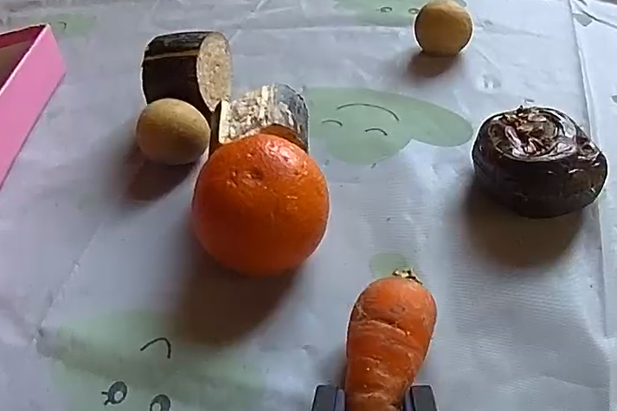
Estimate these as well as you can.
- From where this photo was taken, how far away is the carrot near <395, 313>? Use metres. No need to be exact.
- Roughly 0.13m.
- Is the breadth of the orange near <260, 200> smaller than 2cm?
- No
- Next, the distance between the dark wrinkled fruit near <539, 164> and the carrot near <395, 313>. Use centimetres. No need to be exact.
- My estimate is 6cm.
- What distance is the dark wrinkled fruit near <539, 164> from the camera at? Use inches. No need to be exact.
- 6in or so.
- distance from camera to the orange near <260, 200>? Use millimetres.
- Maybe 133mm.
